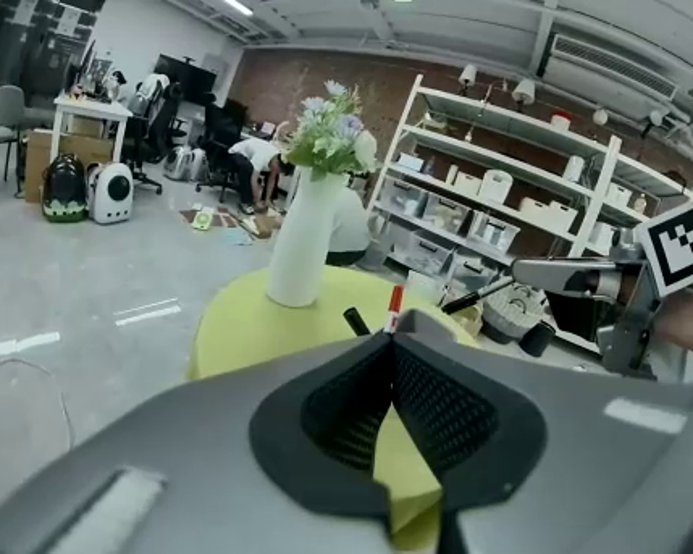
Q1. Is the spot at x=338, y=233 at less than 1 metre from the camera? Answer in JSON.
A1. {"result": false}

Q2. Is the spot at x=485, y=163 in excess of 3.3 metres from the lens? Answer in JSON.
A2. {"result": false}

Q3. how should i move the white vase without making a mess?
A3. grip it firmly around the body and keep it upright so the flowers don't tip out.

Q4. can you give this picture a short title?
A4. flowers in a busy workshop

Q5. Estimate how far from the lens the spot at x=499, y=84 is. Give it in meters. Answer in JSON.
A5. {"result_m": 1.85}

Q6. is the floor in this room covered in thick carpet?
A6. no, it's a smooth, shiny grey floor.

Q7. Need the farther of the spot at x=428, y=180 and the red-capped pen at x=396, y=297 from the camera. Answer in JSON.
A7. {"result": "spot at x=428, y=180"}

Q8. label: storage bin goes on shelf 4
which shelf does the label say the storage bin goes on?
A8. the label says it goes on shelf 4.

